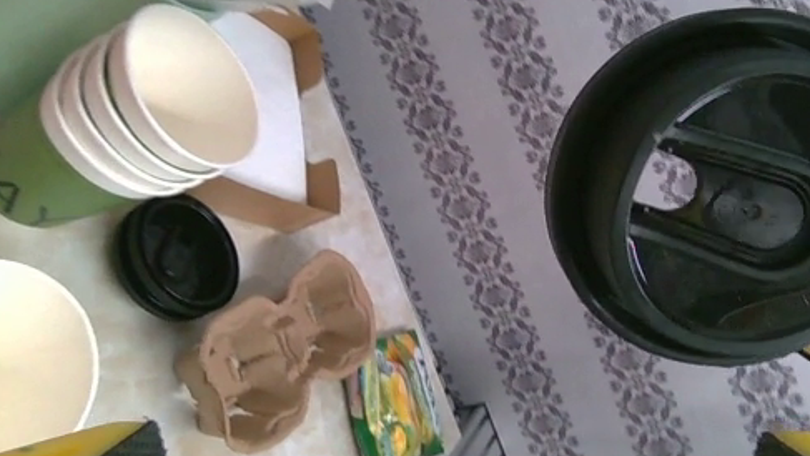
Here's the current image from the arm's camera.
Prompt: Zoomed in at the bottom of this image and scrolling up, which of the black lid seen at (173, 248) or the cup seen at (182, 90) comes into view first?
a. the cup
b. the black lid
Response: b

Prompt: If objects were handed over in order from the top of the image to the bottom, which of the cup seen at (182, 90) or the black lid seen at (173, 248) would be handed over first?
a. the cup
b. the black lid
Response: a

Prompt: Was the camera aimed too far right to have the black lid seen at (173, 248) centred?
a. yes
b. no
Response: a

